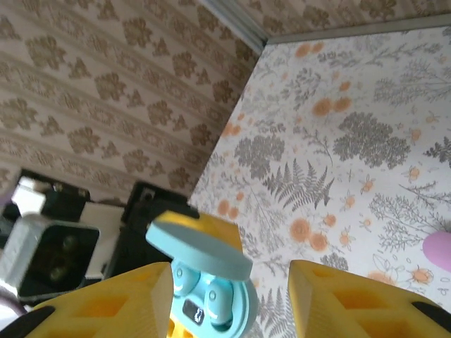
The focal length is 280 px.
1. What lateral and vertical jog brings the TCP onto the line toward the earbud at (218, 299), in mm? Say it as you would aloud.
left five millimetres and down forty-three millimetres
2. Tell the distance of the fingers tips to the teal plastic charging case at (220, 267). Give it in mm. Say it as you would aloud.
twenty-four millimetres
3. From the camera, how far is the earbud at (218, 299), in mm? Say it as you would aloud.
one hundred thirty-four millimetres
